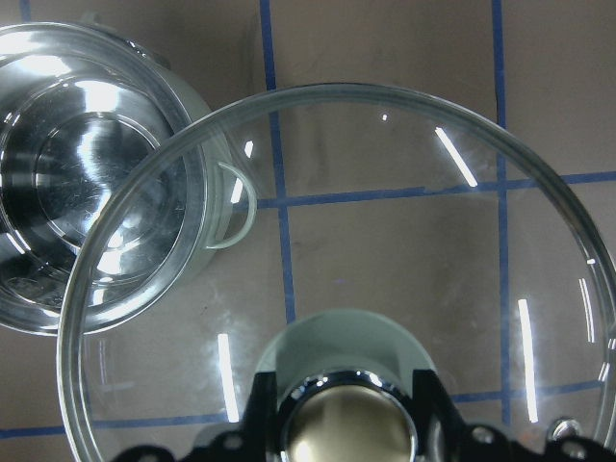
Where along the depth axis is the spot at 551,388, counting from the camera?
That's 19.9 inches.
distance from camera to the spot at 329,279?
Looks like 19.1 inches.
The spot at 105,173 is how far from the camera?
Somewhere near 16.9 inches.
Estimate how far from the lens the spot at 248,87 is.
Approximately 18.1 inches.
If you measured straight from the spot at 530,61 to the spot at 329,279 with a ruler, what would you get?
Approximately 12.3 inches.
Looking at this photo, what's the depth of the spot at 530,61?
Close to 18.2 inches.
What is the distance between the spot at 505,340 and the spot at 248,87, measured point to point?
Around 15.5 inches, point to point.
Please tell me the depth of the spot at 505,340 as seen from the camera.
About 19.6 inches from the camera.
